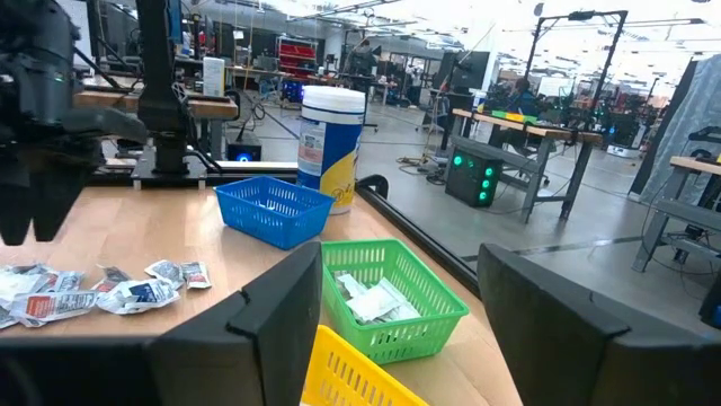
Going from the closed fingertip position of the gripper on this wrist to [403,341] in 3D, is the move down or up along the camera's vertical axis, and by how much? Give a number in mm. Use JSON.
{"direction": "down", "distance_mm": 108}

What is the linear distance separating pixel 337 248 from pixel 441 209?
8.587 ft

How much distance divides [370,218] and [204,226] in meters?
0.29

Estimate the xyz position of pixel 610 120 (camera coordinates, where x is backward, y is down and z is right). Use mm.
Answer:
(-4215, -974, 2891)

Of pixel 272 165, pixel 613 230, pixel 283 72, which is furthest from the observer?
pixel 283 72

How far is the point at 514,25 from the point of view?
4059 millimetres

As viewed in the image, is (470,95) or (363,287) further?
(470,95)

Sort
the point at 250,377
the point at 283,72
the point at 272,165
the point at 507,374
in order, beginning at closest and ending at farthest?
the point at 250,377 < the point at 507,374 < the point at 272,165 < the point at 283,72

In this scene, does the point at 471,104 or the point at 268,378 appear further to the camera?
the point at 471,104

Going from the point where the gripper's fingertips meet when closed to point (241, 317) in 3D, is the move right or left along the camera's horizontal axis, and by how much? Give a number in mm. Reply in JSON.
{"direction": "left", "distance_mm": 32}

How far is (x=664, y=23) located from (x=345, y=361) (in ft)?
17.21

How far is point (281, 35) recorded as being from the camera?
392.8 cm

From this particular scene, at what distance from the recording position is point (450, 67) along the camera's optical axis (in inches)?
147.00

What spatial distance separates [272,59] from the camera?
3947mm

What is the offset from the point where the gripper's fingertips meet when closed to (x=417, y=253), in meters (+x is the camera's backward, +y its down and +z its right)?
(-0.477, 0.060, 0.079)

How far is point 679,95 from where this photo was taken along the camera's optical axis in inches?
127.14

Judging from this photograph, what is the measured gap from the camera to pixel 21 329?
0.32 meters

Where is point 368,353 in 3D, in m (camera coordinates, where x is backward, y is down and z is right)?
(-0.331, 0.135, 0.007)

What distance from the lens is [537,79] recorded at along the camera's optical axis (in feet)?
12.90

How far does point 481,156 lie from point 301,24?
2499 mm

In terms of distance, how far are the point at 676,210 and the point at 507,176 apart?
1521 mm

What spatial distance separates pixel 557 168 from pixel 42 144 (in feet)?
14.23

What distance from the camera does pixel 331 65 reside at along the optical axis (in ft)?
13.81

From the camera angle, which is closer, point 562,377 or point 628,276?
point 562,377

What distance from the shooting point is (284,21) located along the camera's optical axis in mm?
3945

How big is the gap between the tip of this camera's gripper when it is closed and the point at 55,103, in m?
0.31

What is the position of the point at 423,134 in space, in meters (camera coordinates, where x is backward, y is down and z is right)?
(-4.756, -0.898, 0.802)
